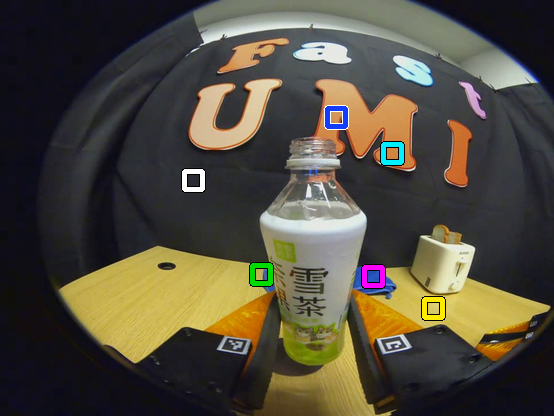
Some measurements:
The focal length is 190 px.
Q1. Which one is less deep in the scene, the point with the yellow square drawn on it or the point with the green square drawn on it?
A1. The point with the yellow square drawn on it

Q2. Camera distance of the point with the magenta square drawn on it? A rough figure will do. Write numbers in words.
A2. Forty-two centimetres

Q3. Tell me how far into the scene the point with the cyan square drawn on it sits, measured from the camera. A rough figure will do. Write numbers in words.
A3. Forty-four centimetres

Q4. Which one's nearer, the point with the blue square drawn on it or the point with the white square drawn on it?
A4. The point with the blue square drawn on it

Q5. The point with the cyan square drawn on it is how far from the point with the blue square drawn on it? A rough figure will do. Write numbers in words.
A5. Twenty-one centimetres

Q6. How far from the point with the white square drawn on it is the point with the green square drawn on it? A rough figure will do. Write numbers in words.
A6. Thirty-seven centimetres

